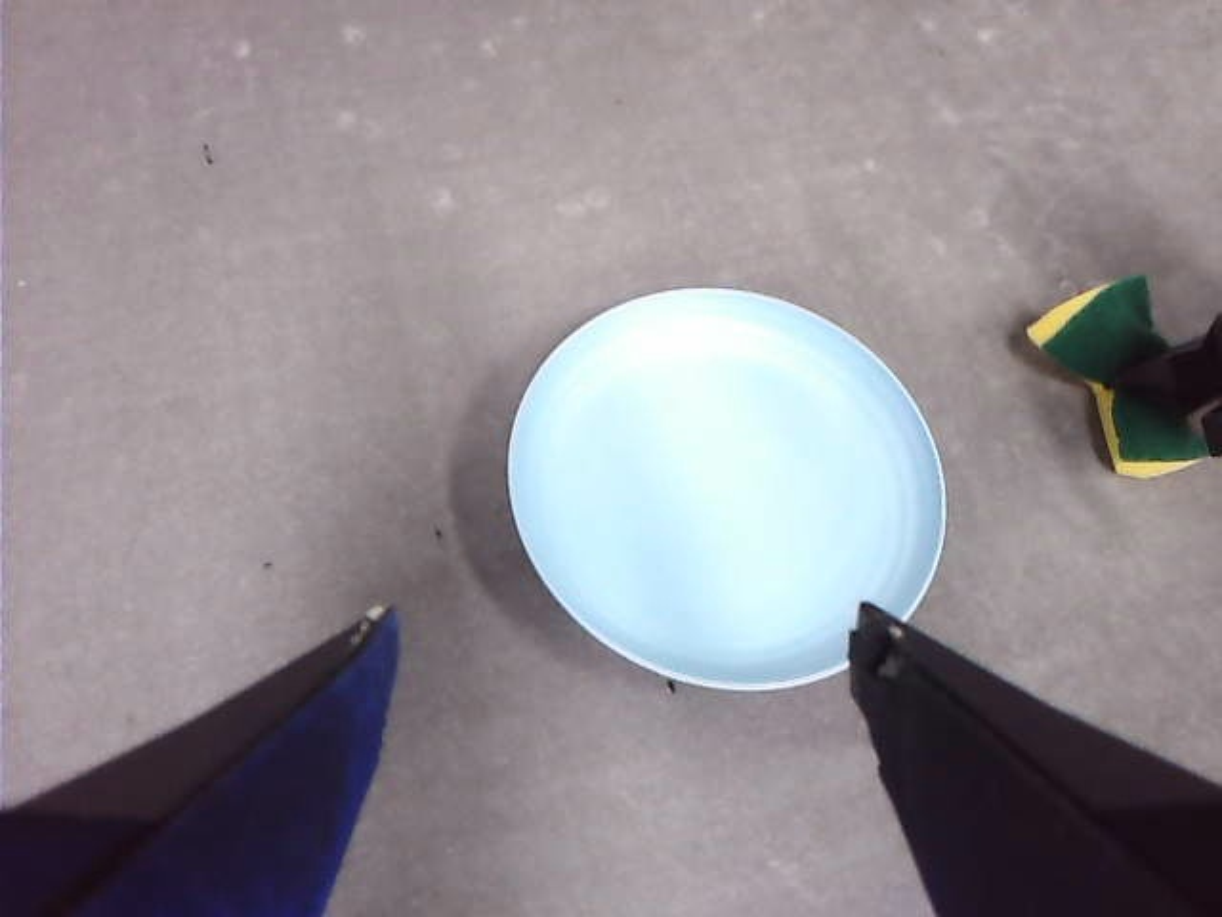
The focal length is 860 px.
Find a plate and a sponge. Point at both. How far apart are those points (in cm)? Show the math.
Plate: pixel (726, 488), depth ≈ 41.6 cm
Sponge: pixel (1108, 365), depth ≈ 45.1 cm
Difference in the image plane ≈ 21.1 cm
Depth difference = 45.1 − 41.6 = 3.5 cm
Distance = √(difference in the image plane² + depth difference²) = √(21.1² + 3.5²) = 21.4 cm
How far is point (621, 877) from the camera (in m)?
0.339
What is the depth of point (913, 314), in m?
0.482
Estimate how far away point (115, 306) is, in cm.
43.3
